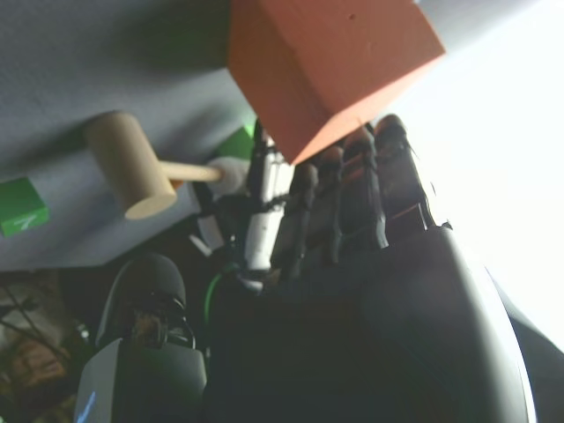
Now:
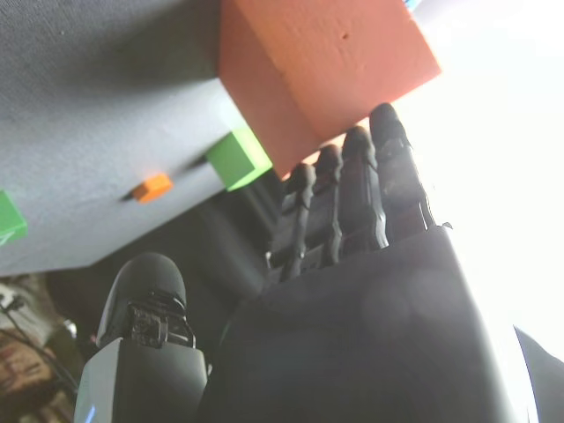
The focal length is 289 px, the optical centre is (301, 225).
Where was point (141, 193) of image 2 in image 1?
hidden
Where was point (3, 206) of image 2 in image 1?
[26, 191]
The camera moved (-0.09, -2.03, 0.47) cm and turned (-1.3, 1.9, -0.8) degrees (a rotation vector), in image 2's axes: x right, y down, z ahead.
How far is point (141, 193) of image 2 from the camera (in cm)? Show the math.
In image 1: hidden, so can't triangulate
Depth by eye ≈ 38.8 cm
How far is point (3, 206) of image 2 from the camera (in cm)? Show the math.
In image 1: (26, 191)
Lens distortion: too large to triangulate
Depth by eye ≈ 20.4 cm
